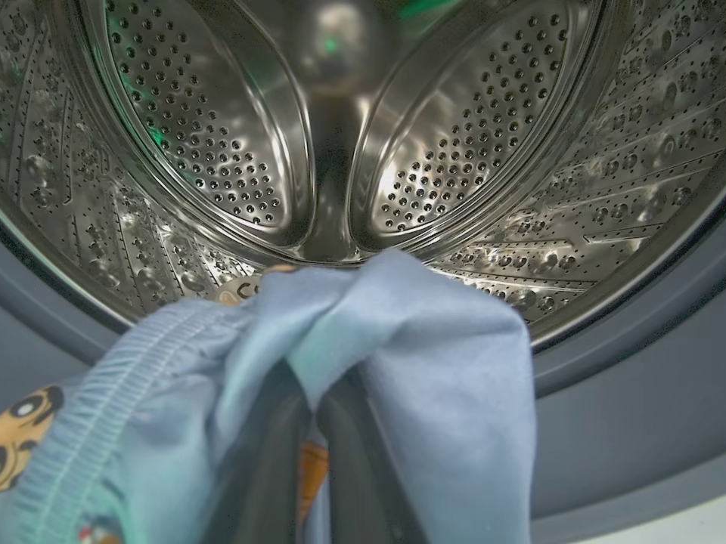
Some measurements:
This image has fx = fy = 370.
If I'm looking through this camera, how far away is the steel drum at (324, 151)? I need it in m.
0.396
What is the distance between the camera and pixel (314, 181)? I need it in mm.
415
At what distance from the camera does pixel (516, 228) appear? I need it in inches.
16.0
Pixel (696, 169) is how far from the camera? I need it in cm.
26.7
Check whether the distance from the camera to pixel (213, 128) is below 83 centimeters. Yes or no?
yes
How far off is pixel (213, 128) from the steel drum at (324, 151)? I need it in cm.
12.7
